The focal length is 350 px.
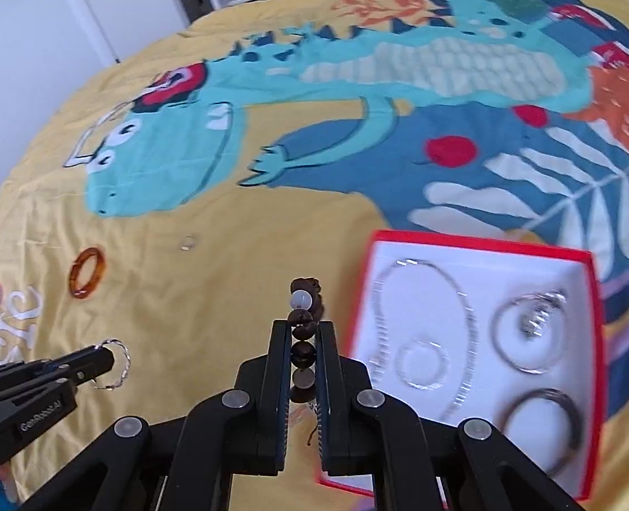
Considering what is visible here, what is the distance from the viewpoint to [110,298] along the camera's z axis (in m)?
0.365

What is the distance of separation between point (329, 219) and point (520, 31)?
585 millimetres

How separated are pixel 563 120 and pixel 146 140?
0.661 m

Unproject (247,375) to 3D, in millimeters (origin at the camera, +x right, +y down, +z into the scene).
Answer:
(-19, 35, 94)

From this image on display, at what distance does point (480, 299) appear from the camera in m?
0.272

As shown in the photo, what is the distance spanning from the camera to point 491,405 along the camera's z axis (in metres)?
0.226

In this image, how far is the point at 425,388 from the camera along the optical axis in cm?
24.7

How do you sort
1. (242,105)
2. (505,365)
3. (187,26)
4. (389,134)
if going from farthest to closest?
(187,26), (242,105), (389,134), (505,365)

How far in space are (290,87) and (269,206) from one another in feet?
0.823

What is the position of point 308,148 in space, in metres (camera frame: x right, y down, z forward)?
(-0.008, -0.133, 0.418)

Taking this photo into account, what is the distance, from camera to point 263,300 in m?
0.322

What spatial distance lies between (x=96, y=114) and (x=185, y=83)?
0.971 feet

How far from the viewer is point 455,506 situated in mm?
55

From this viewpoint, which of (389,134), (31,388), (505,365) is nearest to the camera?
(31,388)

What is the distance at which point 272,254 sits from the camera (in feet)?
1.137

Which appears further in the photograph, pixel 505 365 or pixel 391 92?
pixel 391 92

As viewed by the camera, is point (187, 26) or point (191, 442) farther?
point (187, 26)

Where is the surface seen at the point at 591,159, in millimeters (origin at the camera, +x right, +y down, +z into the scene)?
(337, -112, 308)

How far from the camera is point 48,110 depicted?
57.78 inches

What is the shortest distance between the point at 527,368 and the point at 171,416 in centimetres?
31.0

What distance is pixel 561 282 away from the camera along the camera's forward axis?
255 millimetres

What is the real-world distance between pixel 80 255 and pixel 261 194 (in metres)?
0.287

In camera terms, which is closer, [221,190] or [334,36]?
[221,190]
